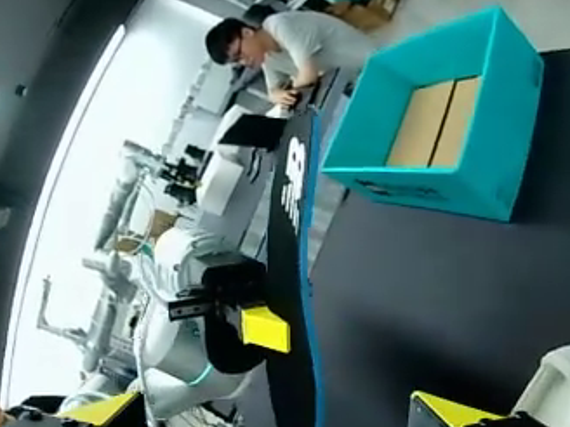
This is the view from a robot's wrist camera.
Query: For the log: distance between pixel (33, 160) and pixel (530, 289)? Give it in metres. Number only.
Result: 5.03
Query: For the log: distance between pixel (13, 381) and pixel (237, 231)? Give it in metres. Number only.
Result: 4.98
Query: For the log: distance between pixel (214, 131) and pixel (37, 216)? Give it in metres. Number only.
Result: 2.53
Query: Camera distance of pixel (33, 160)? Give it in metres. Number only.
Result: 3.87
Query: distance camera pixel (13, 381)
Give it in metres. Number only.
Result: 3.86
